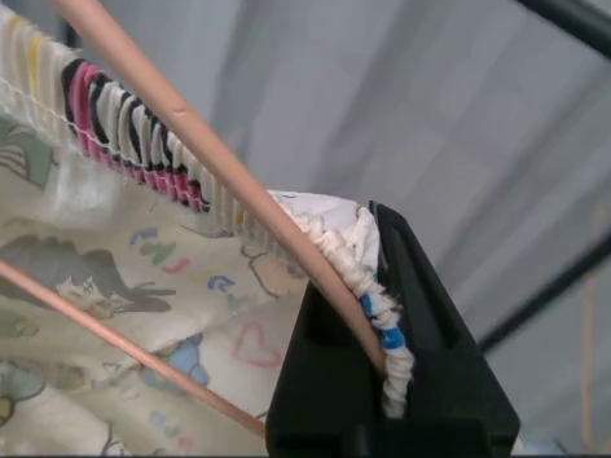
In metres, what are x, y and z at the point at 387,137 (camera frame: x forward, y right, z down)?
(1.189, 0.233, -0.260)

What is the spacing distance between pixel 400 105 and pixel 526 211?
1.407 ft

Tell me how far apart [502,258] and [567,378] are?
0.47 m

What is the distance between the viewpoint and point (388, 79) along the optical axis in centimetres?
109.7

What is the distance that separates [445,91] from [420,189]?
0.957 feet

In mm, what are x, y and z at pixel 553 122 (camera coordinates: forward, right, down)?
(940, 572, -247)

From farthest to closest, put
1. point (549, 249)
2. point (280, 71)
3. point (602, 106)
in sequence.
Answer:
point (280, 71) → point (549, 249) → point (602, 106)

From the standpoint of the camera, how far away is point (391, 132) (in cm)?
117.2

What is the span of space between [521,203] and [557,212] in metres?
0.09

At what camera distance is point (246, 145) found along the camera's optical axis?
4.757 ft

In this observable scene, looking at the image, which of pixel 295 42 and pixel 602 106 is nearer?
pixel 602 106

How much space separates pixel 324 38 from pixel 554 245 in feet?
2.67

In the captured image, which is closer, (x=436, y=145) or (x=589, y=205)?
(x=589, y=205)

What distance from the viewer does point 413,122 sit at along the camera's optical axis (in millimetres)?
1128

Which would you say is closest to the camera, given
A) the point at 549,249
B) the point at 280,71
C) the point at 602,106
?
the point at 602,106

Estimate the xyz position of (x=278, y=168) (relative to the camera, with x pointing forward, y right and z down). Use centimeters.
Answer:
(143.4, -8.9, -20.4)

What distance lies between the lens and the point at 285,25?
3.797ft

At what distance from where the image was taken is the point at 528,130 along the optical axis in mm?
981

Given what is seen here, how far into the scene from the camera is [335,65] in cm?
114.9

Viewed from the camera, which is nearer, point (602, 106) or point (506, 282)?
point (602, 106)

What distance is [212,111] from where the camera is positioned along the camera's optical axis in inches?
55.14

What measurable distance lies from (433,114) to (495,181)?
24.0 centimetres

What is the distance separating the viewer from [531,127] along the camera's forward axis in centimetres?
97.5
